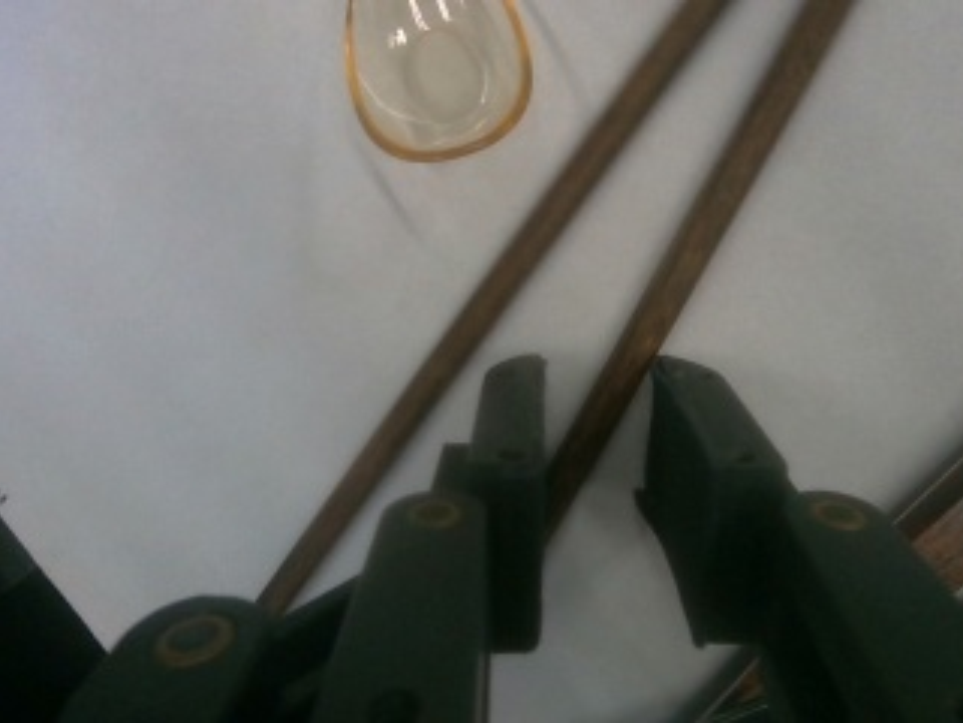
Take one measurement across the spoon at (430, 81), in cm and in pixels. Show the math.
Physical size ≈ 2.9 cm
Endpoints: (347, 81), (528, 81)
Apparent size = 528 − 347 = 181 px
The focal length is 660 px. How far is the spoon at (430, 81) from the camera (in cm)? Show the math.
Depth = focal length × physical size / apparent size = 660 × 2.9 / 181 = 10.6 cm
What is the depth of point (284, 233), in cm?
10.9
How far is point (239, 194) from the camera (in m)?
0.108
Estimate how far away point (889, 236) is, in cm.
10.7
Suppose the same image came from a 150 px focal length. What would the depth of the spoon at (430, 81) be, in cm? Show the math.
Depth = focal length × physical size / apparent size = 150 × 2.9 / 181 = 2.4 cm
